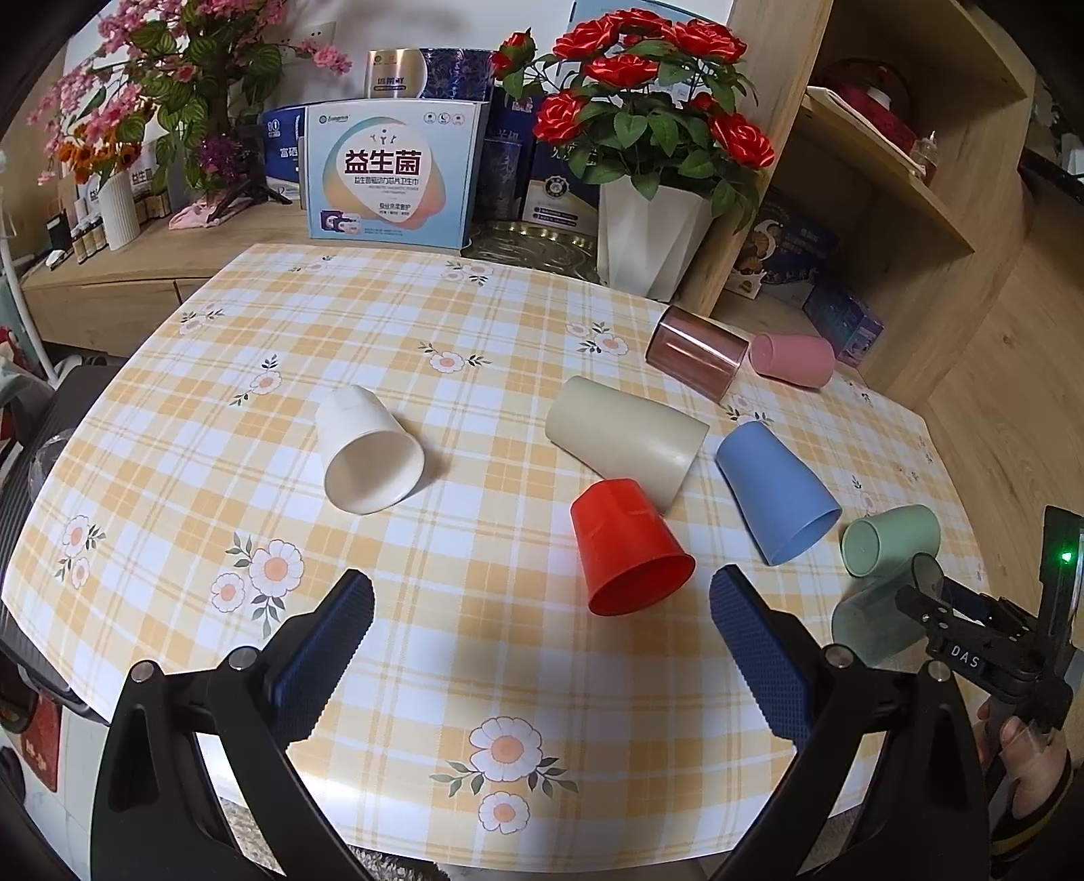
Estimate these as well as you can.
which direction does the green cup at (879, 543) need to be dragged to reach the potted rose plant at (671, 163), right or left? Left.
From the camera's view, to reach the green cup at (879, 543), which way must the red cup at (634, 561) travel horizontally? Right.
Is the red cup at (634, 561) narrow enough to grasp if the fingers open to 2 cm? No.
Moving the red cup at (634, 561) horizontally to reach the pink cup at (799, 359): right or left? Right.
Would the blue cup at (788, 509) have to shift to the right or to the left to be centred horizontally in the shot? Left.
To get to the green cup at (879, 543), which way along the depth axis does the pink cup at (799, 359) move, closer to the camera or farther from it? Closer.
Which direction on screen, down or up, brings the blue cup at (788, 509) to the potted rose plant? Up.
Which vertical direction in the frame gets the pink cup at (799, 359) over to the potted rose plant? Up.
